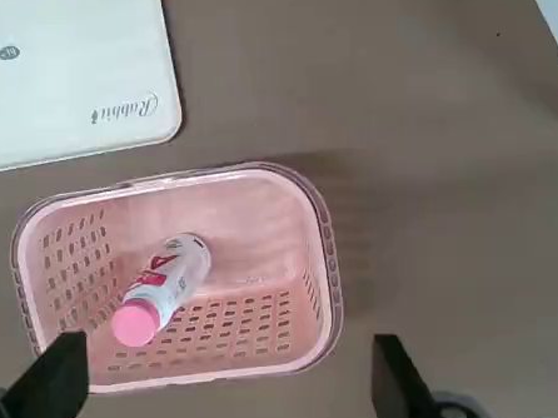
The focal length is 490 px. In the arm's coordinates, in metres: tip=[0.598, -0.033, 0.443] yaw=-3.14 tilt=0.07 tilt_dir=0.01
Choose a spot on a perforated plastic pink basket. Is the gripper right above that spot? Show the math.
Perforated plastic pink basket: at (244, 323)
Spot straight below the gripper: (282, 178)
Error right in the image ≈ -0.039 m
Error up in the image ≈ -0.154 m
Image right, in the arm's axes = (cos(yaw), sin(yaw)) = (cos(-3.14), sin(-3.14)) = (-1.000, -0.002)
Image up, in the arm's axes = (-sin(yaw), cos(yaw)) = (0.002, -1.000)
Move = error right × image right + error up × image up = -0.039 × (-1.000, -0.002) + (-0.154) × (0.002, -1.000) = (0.039, 0.154) m
Target = tip + move = (0.598, -0.033) + (0.039, 0.154) = (0.637, 0.121) m
Length of the move = √(0.039² + 0.154²) = 0.159 m
Lined up (within 0.02 m)? 0.159 ≥ 0.02, so no
